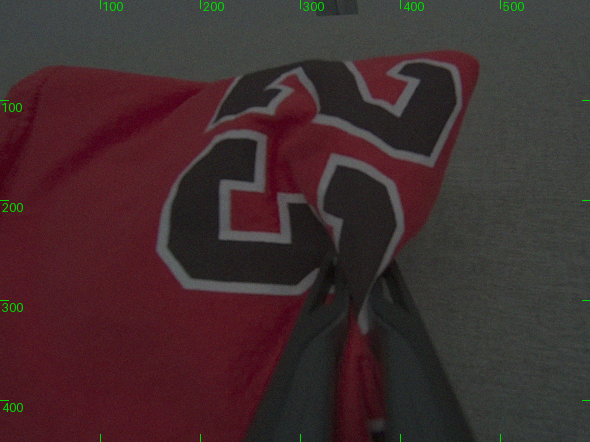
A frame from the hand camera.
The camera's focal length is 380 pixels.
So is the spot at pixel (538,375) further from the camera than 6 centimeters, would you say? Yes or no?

yes

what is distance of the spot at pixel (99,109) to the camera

about 17.8 centimeters

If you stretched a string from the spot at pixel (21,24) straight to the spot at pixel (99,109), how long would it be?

about 93.1 centimeters

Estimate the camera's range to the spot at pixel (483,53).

about 24.3 centimeters

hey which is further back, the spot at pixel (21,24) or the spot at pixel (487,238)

the spot at pixel (21,24)

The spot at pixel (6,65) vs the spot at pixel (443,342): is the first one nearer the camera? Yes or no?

no

